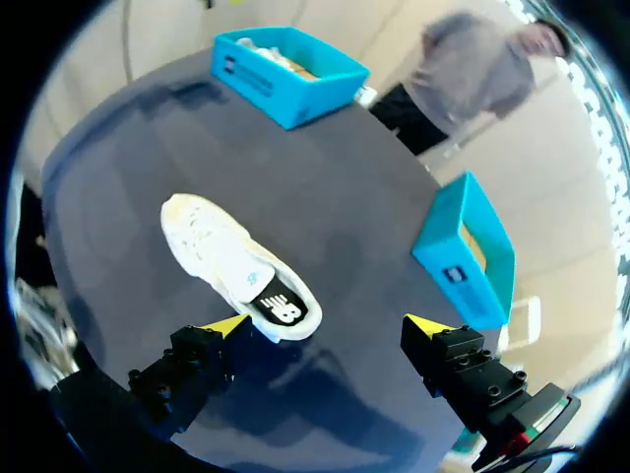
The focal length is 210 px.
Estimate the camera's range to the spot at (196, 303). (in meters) The camera sees the spot at (196, 303) at a depth of 0.264 m.
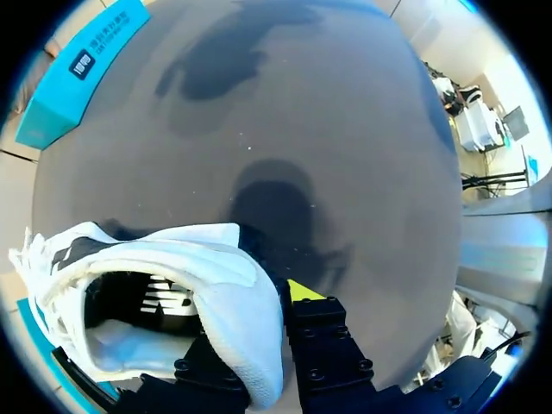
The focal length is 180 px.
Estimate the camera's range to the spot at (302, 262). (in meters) The camera sees the spot at (302, 262) at a depth of 0.152 m.
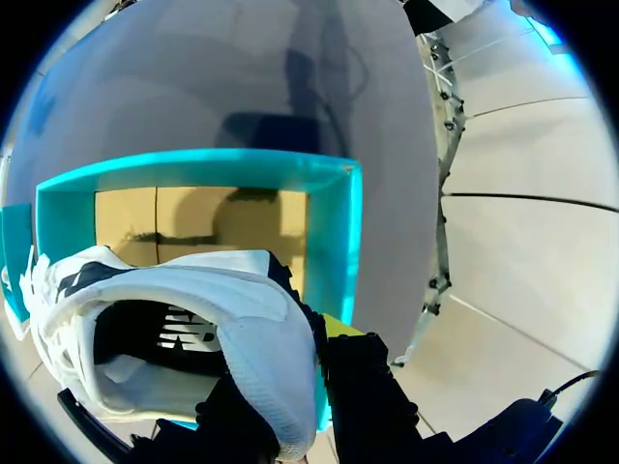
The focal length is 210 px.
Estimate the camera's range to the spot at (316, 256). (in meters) The camera sees the spot at (316, 256) at a depth of 0.220 m.
